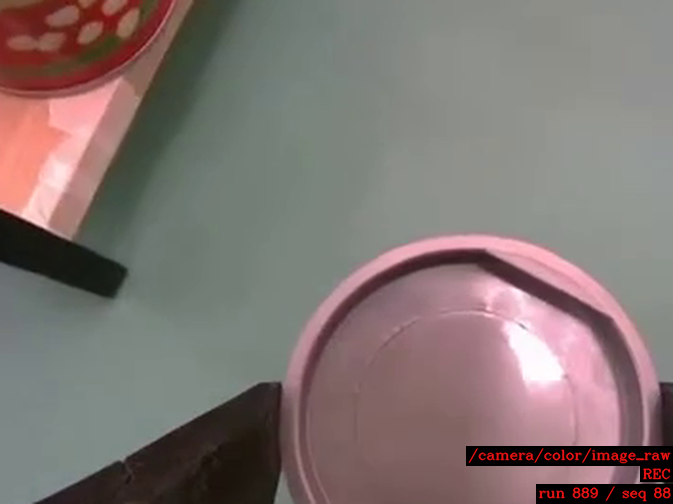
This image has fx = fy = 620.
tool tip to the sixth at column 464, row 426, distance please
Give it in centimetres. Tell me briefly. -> 1.7 cm in a straight line.
